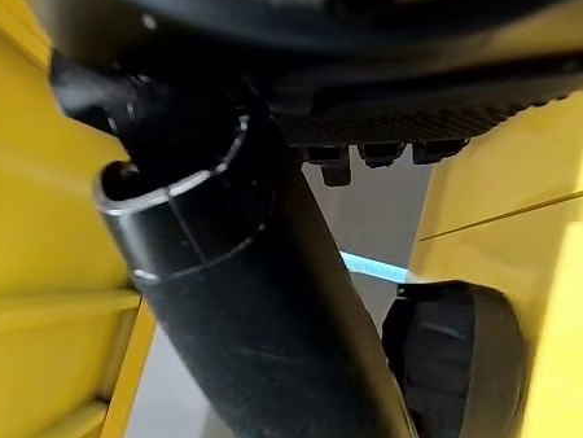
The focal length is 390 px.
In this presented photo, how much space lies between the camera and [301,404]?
6.4 centimetres

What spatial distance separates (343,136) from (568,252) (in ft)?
0.776

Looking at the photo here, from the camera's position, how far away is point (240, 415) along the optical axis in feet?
0.214

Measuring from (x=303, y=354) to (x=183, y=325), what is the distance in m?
0.019

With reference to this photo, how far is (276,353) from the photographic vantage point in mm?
62

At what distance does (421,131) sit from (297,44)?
3.1cm

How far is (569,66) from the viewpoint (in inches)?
2.02

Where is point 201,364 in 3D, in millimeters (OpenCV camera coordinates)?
(-14, 23, 63)

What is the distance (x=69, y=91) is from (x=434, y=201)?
0.502 meters

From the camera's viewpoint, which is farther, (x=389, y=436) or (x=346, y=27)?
(x=389, y=436)

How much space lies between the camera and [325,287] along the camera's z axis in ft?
0.206

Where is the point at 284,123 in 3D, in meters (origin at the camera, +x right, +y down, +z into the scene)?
(-0.001, -0.016, 0.066)

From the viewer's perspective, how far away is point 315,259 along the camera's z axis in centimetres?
6.2

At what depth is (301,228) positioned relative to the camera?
6.1cm

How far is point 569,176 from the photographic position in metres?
0.255

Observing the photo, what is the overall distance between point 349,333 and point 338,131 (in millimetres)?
35

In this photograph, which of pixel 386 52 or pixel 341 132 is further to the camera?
pixel 341 132

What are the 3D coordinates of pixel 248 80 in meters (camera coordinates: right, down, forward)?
(-0.006, -0.019, 0.056)

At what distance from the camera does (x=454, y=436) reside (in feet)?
0.808

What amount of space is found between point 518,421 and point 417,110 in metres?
0.265
